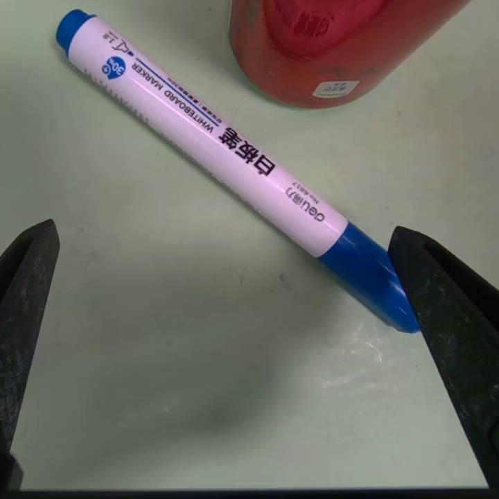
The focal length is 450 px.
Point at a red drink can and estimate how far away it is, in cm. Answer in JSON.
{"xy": [320, 41], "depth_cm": 10.3}
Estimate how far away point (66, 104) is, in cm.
14.9
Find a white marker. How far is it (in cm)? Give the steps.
Location: (216, 146)
Edges: (228, 189), (260, 151)
Size in the image = √((260 - 228)² + (189 - 151)²) = 50 px
Actual size ≈ 1.5 cm
Distance from the camera = focal length · actual size / size in the image = 450 · 1.5 / 50 = 13.5 cm
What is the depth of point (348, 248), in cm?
13.4
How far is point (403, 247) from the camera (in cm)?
11.5
